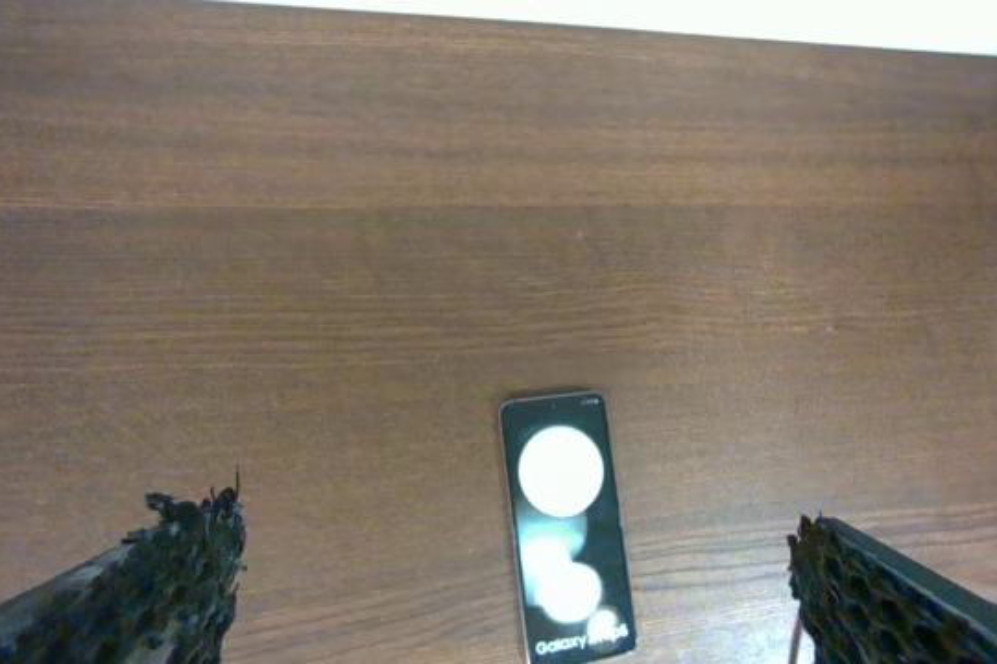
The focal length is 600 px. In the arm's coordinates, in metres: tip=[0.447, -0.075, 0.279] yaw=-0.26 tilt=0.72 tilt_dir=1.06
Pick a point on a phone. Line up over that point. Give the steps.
Phone: at (567, 519)
Going straight down, the gripper lands at: (425, 491)
Error right in the image ≈ 0.090 m
Error up in the image ≈ -0.016 m
Image right, in the arm's axes = (cos(yaw), sin(yaw)) = (cos(-0.26), sin(-0.26)) = (0.966, -0.257)
Image up, in the arm's axes = (-sin(yaw), cos(yaw)) = (0.257, 0.966)
Move = error right × image right + error up × image up = 0.090 × (0.966, -0.257) + (-0.016) × (0.257, 0.966) = (0.083, -0.039) m
Goal = tip + move = (0.447, -0.075) + (0.083, -0.039) = (0.530, -0.114) m
Length of the move = √(0.083² + (-0.039)²) = 0.092 m
Lined up before the move (within 0.02 m)? 0.092 ≥ 0.02, so no
